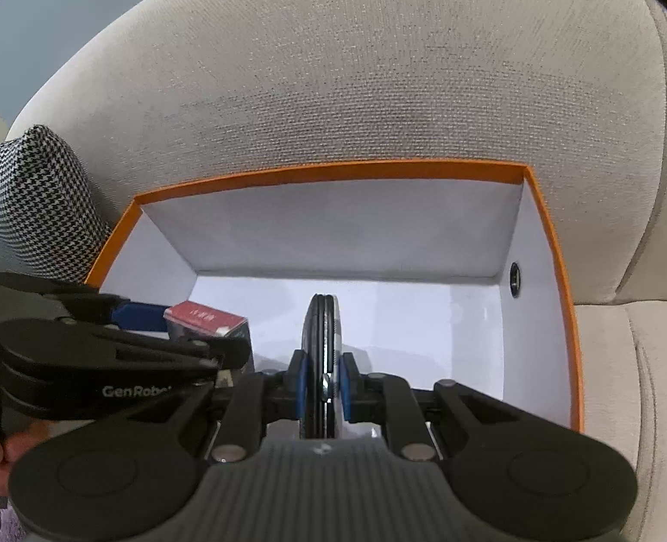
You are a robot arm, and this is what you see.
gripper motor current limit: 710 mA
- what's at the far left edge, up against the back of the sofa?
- a houndstooth-patterned cushion
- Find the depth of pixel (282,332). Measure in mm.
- Around 233 millimetres.
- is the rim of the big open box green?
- no, it's orange
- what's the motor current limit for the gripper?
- 710 mA
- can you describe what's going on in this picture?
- a black gripper is holding a slim dark item upright over an open box on a light-coloured sofa, while another gripper reaches in from the left with a small reddish box.
